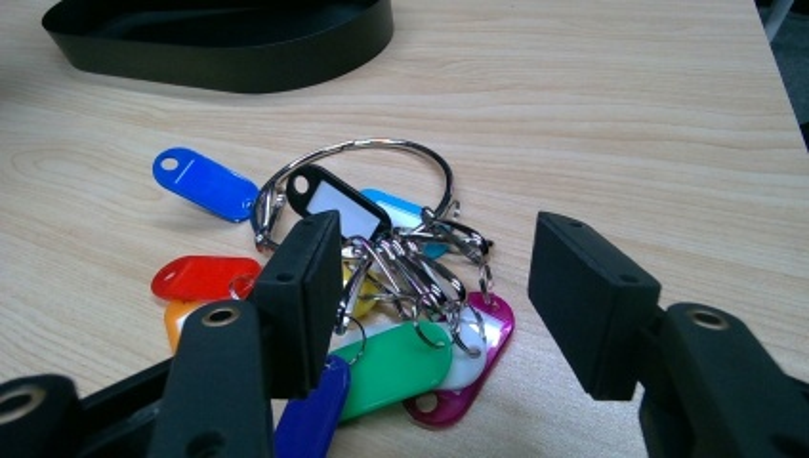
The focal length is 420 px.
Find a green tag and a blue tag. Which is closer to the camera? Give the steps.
Green tag: pixel (399, 369), depth: about 11.8 cm
Blue tag: pixel (186, 172), depth: about 17.6 cm
Comparison: 11.8 < 17.6
Closer to the camera: green tag
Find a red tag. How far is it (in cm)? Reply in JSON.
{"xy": [197, 277], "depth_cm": 15.6}
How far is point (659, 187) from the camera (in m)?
0.172
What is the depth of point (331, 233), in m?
0.095
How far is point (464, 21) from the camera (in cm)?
30.1
